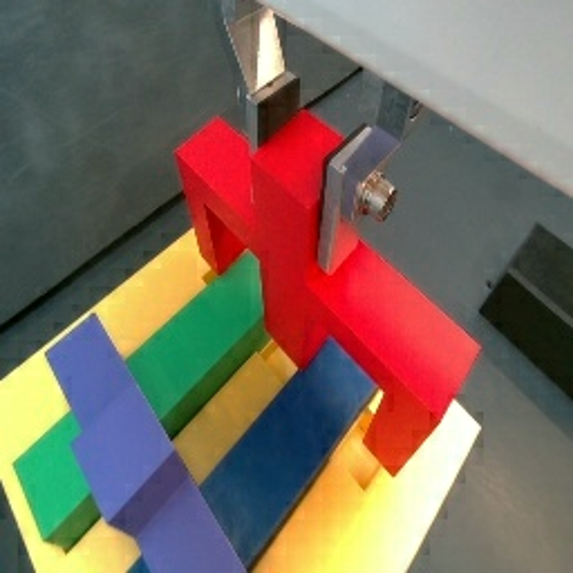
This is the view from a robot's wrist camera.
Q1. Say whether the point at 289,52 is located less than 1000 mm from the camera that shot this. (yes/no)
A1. Yes.

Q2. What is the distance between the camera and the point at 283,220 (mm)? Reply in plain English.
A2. Its depth is about 137 mm.

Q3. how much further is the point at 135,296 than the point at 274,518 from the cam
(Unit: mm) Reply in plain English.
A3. Approximately 83 mm.

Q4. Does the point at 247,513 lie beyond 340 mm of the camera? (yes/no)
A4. No.

